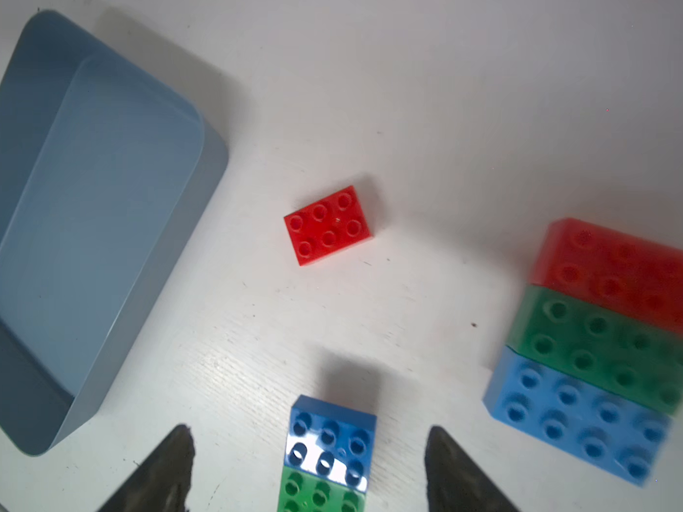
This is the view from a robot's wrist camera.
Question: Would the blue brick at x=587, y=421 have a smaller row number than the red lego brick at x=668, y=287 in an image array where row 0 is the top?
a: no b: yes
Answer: a

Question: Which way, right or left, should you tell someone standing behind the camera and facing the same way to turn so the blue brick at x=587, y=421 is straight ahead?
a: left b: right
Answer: b

